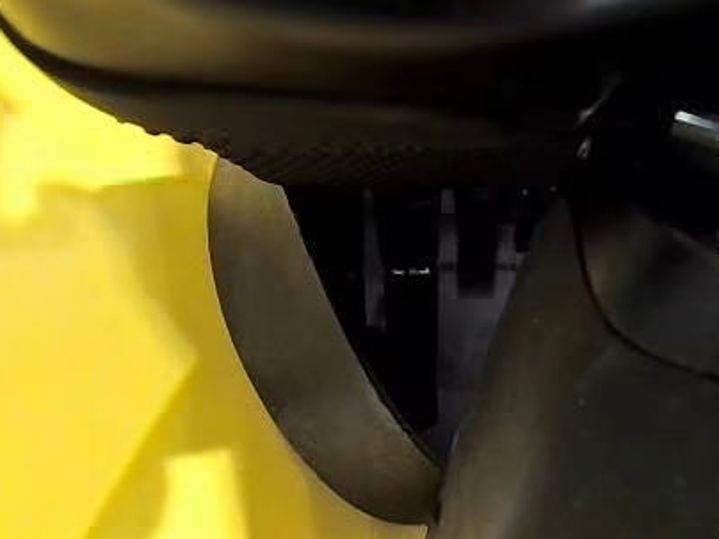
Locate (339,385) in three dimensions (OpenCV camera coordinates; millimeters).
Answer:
(-4, 23, 108)

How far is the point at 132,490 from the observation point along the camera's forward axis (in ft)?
0.345

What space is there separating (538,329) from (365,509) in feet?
0.267

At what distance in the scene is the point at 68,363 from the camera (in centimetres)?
11.0

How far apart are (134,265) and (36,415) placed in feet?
0.109

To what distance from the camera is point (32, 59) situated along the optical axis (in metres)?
0.064

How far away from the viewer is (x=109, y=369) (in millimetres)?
112

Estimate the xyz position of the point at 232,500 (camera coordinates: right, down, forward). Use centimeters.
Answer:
(-2.5, 4.6, 11.1)

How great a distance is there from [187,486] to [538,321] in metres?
0.081

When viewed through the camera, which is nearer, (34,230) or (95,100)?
(95,100)

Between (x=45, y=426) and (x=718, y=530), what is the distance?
0.350ft

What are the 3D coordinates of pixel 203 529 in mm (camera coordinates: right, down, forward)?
(-29, 49, 107)

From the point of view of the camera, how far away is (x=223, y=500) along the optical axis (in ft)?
0.362

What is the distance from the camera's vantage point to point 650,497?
5.5 cm

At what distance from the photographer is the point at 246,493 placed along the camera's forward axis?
11.3cm

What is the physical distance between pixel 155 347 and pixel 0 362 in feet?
0.079

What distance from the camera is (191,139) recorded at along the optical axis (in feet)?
0.220

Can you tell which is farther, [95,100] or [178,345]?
[178,345]

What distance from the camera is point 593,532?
0.060 m

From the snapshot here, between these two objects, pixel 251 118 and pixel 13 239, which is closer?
pixel 251 118
